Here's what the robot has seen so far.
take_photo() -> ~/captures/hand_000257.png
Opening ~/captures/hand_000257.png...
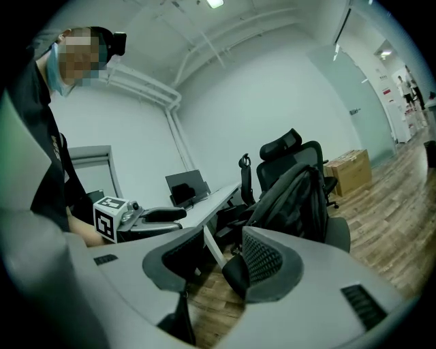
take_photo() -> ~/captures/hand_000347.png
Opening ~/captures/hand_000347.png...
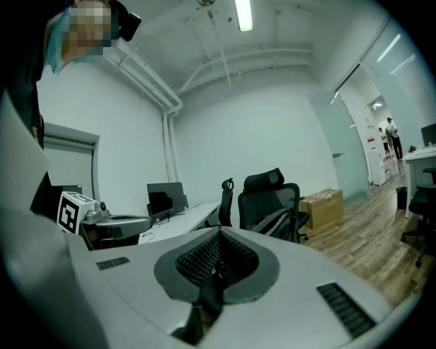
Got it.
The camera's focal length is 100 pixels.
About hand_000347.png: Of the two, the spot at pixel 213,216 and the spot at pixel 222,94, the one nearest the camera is the spot at pixel 213,216.
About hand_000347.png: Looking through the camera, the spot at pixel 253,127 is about 1.85 m away.
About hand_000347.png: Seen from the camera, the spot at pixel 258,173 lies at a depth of 1.80 m.
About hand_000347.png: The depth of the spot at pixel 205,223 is 1.59 m.
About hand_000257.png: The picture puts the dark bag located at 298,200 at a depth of 0.23 m.
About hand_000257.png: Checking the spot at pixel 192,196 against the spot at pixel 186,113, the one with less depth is the spot at pixel 192,196.
